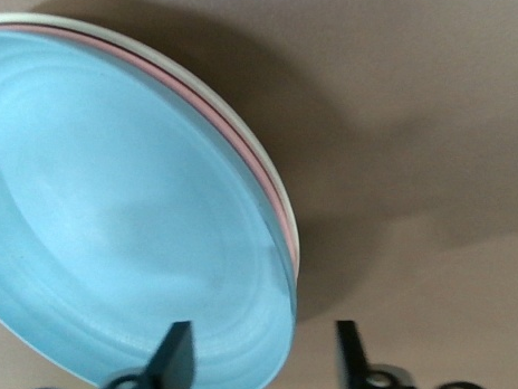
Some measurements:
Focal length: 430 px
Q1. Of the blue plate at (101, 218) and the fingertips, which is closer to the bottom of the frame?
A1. The fingertips.

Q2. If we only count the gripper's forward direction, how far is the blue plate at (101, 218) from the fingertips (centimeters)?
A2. 7.2 cm.

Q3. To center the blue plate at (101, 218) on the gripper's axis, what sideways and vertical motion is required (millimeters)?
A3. Left: 91 mm, up: 32 mm.

